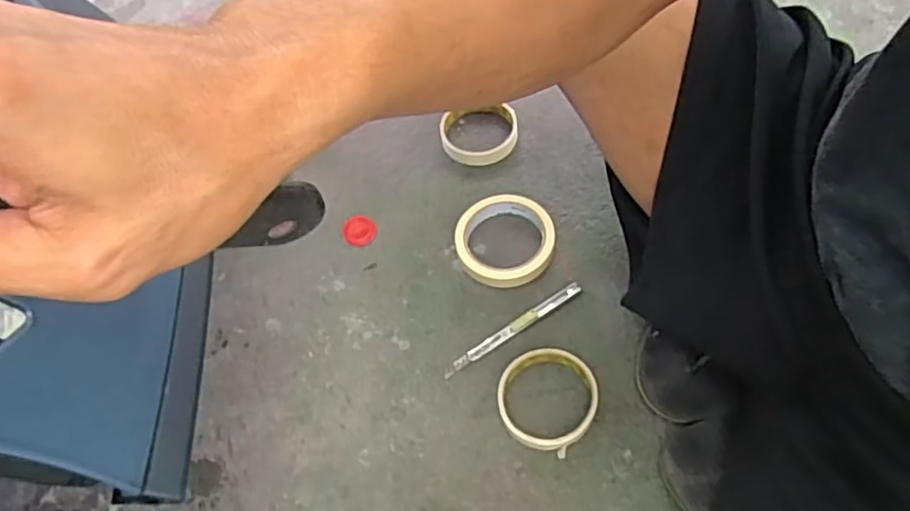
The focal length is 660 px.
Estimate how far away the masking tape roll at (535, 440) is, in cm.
57.0
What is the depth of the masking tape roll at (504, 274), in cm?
65.6
